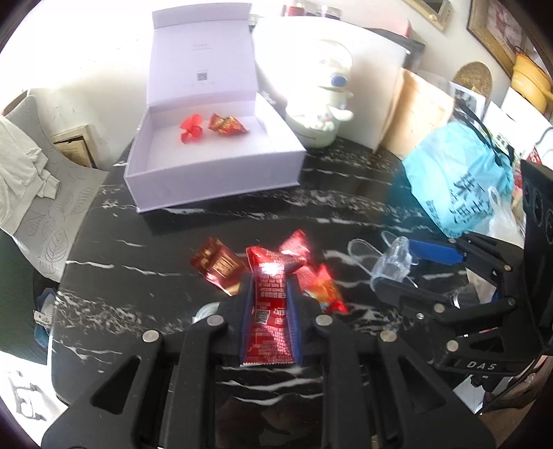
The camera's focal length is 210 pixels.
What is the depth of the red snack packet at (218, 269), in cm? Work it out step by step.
Real span: about 3.7 cm
Endpoints: (208, 281), (233, 253)
Span in the image = sqrt((233 - 208)^2 + (281 - 253)^2) = 38 px
Distance from the camera = focal length * real span / span in the image = 210 * 3.7 / 38 = 20.4 cm
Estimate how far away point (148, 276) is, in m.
0.193
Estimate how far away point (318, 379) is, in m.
0.152
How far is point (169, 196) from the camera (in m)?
0.239
